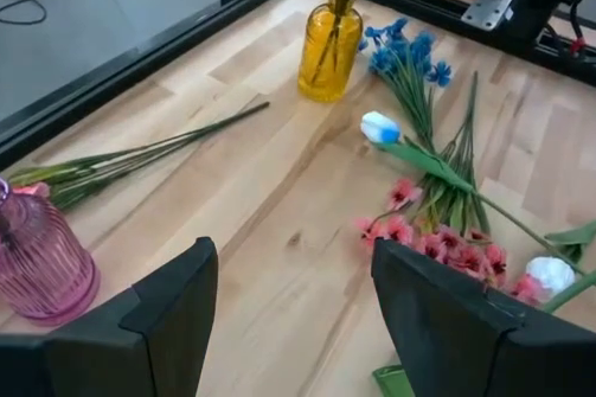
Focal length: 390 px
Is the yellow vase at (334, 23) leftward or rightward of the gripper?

right

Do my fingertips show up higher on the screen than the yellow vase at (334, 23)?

no

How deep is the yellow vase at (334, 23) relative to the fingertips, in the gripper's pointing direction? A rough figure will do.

36 cm

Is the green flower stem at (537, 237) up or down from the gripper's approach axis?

down

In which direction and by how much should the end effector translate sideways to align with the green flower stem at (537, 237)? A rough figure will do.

25 cm to the right

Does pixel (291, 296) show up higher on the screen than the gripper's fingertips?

no

